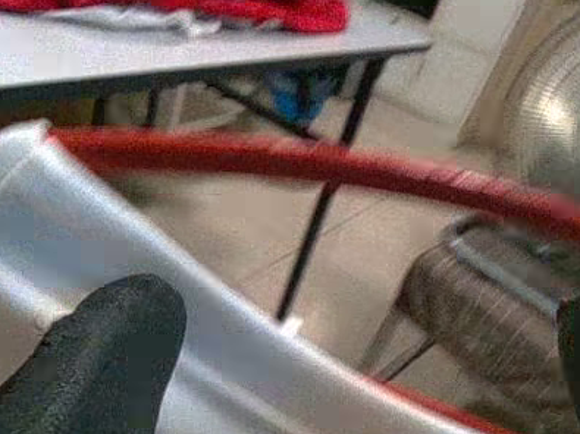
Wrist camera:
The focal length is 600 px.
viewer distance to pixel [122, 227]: 0.104 m
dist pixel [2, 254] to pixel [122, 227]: 0.022 m
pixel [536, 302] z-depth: 0.964 m
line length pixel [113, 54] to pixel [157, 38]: 0.077 m
